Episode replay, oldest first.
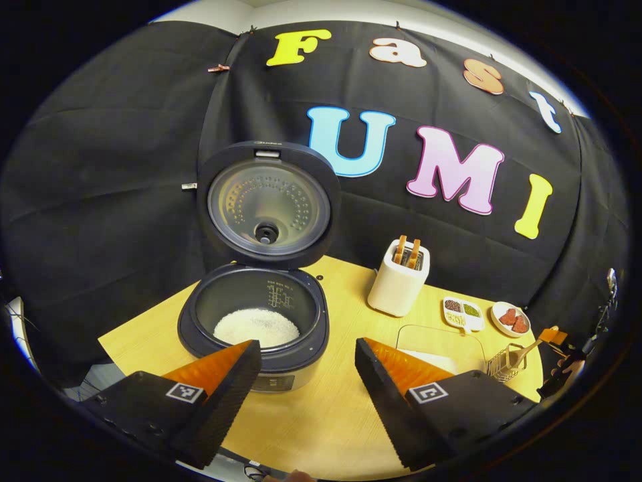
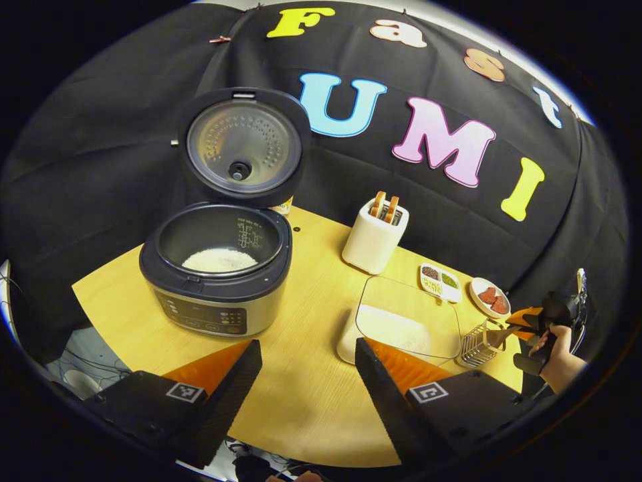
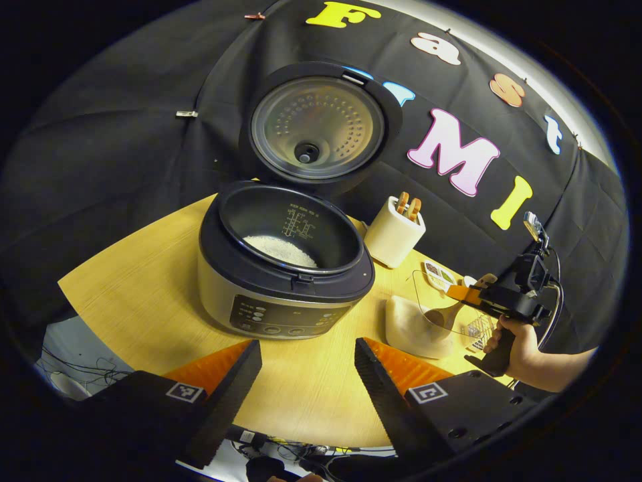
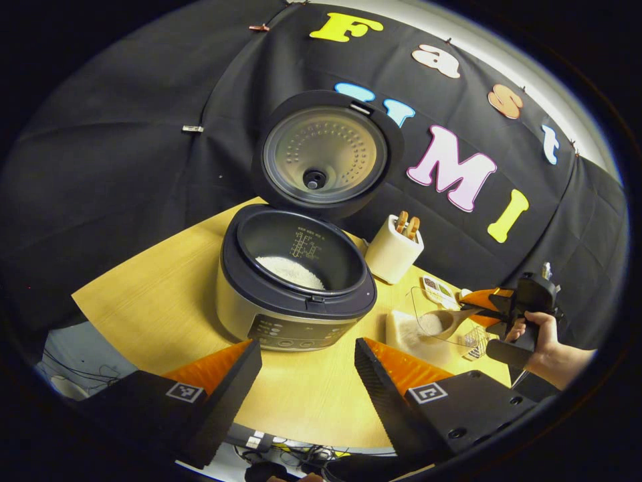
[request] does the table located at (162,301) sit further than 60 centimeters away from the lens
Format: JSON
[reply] {"estimate": false}
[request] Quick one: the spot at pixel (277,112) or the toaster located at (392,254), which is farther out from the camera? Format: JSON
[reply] {"estimate": "toaster located at (392,254)"}
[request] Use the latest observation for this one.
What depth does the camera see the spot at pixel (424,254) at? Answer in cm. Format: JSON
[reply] {"estimate_cm": 87.3}
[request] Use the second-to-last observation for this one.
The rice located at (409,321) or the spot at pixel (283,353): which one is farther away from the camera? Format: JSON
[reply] {"estimate": "rice located at (409,321)"}
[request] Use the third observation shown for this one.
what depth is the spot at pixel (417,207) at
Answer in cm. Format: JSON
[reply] {"estimate_cm": 52.4}
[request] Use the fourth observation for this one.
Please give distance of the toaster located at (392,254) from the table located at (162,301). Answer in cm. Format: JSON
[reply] {"estimate_cm": 54.4}
